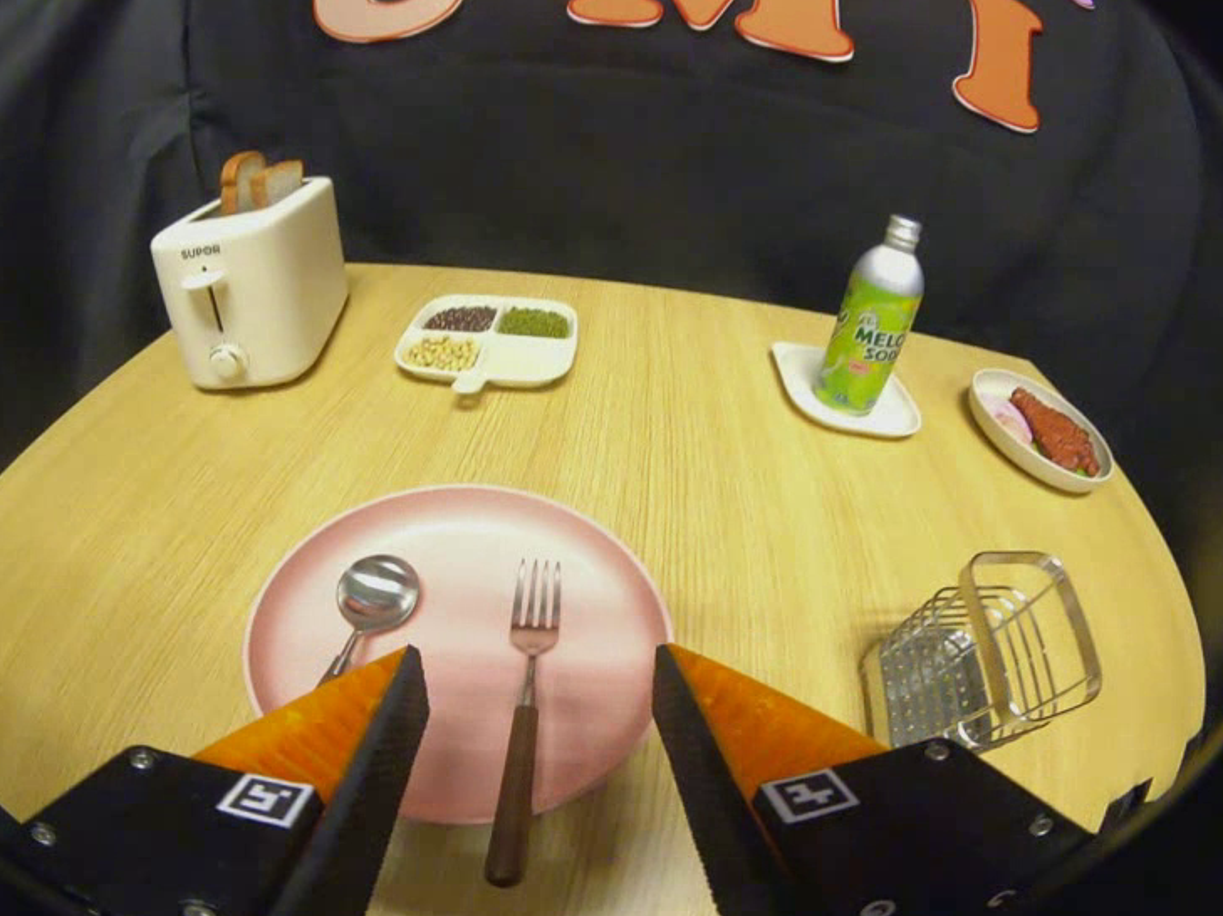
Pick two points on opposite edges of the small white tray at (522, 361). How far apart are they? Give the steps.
Real size: about 16.3 cm
Edge pixels: (399, 340), (576, 351)
Size in pixels = sqrt((576 - 399)^2 + (351 - 340)^2) = 177 px
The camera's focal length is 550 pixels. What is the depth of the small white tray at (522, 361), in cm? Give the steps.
Distance from the camera = focal length * real size / size in pixels = 550 * 16.3 / 177 = 50.6 cm
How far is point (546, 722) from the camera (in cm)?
21.8
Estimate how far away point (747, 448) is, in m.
0.40
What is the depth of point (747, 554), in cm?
31.2
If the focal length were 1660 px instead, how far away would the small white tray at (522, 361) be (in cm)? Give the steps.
Distance from the camera = focal length * real size / size in pixels = 1660 * 16.3 / 177 = 152.9 cm
